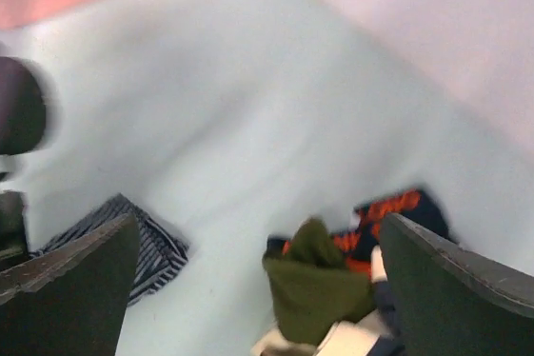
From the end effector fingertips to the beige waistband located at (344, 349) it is 26.9 cm.
